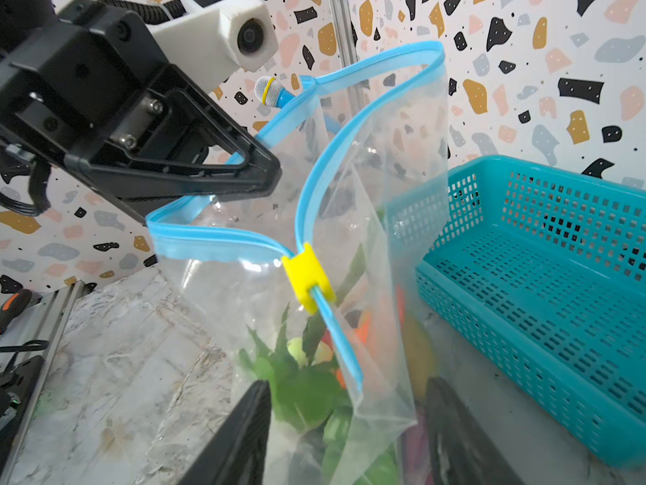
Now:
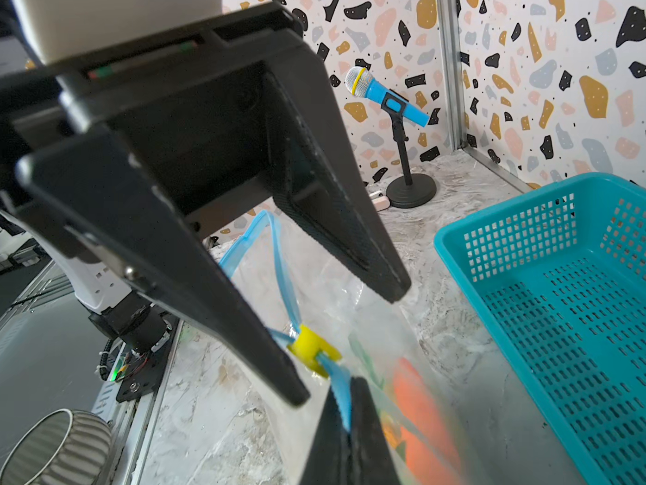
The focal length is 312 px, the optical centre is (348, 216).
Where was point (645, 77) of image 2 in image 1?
[511, 72]
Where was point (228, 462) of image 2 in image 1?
out of view
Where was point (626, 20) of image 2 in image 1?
[491, 29]
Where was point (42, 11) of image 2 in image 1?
out of view
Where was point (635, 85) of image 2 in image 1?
[505, 80]
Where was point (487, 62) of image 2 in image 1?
[385, 83]
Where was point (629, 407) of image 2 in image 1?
[558, 338]
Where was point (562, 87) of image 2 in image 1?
[450, 93]
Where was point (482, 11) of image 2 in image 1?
[376, 38]
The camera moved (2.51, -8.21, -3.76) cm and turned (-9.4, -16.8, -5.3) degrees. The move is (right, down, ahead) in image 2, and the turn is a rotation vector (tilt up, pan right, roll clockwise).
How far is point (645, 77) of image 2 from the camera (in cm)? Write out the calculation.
In image 1: (511, 72)
Lens distortion: small, but non-square pixels can throw off triangulation
Depth ≈ 37.3 cm
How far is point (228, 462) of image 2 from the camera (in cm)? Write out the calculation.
In image 1: out of view, so can't triangulate
Depth ≈ 38.5 cm
